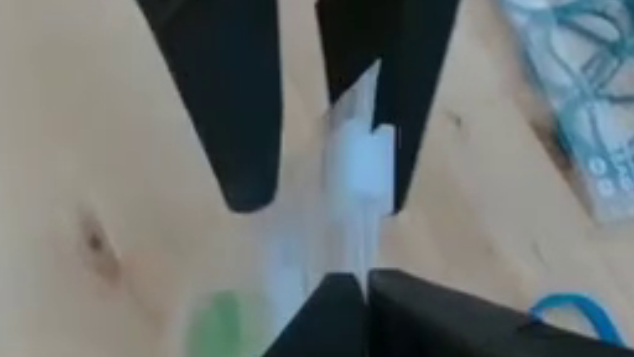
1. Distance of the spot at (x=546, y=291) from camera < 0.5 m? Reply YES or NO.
YES
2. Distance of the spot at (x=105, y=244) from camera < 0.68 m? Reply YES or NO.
YES
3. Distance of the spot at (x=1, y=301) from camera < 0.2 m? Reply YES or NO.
NO
